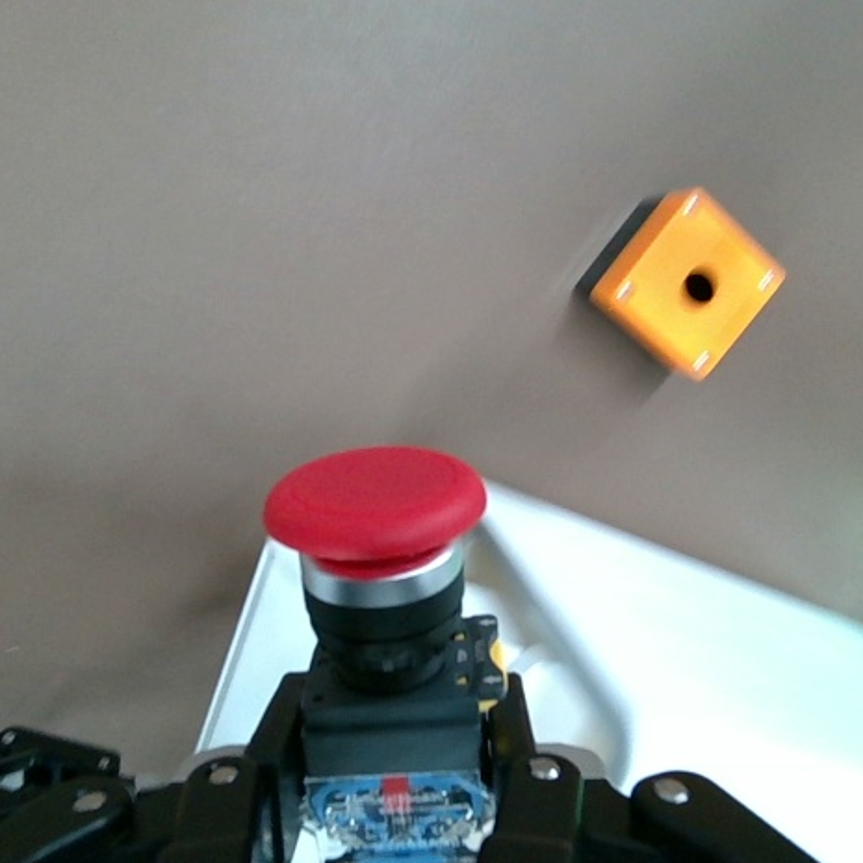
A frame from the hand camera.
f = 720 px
Mirror this picture across its horizontal midline: is the orange box at (680, 277) now right or left of centre?
=> Right
Say someone nudges the orange box at (680, 277) straight away from the middle of the picture. Would it slide left or right?
=> Right
Claim one: the orange box at (680, 277) is bigger than the red cap at (379, 511). Claim two: the red cap at (379, 511) is bigger than the orange box at (680, 277). Which claim is true, claim two or claim one?
=> Claim one
If a camera held a short fixed distance away must tile images to capture a whole object, which of the orange box at (680, 277) or the red cap at (379, 511) would need fewer tiles?
=> The red cap
